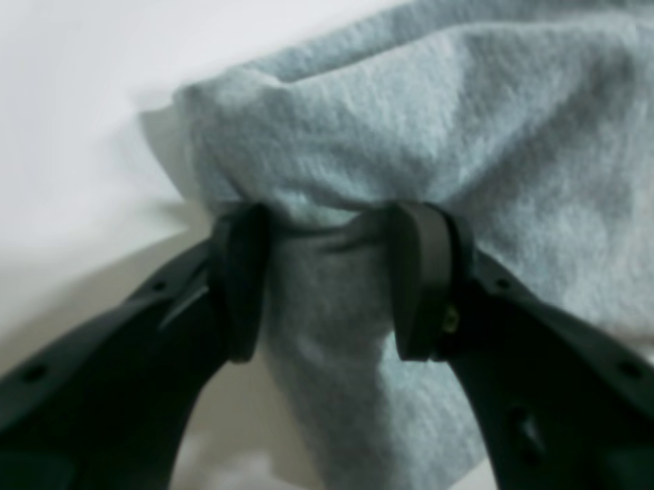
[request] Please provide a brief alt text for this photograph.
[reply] Two dark gripper fingers close in on a piece of grey fabric lying on a white surface.
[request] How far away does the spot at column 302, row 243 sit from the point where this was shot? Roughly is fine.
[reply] It's 11 centimetres away.
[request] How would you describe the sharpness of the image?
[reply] Soft and somewhat blurry
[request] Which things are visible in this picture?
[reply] Grey fabric, black gripper fingers, white surface
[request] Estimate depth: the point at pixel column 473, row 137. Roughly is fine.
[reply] Roughly 12 centimetres.
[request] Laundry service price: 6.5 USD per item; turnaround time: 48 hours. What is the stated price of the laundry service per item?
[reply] 6.5 USD
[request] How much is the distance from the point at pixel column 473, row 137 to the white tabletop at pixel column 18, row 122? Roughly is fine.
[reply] It's about 14 centimetres.
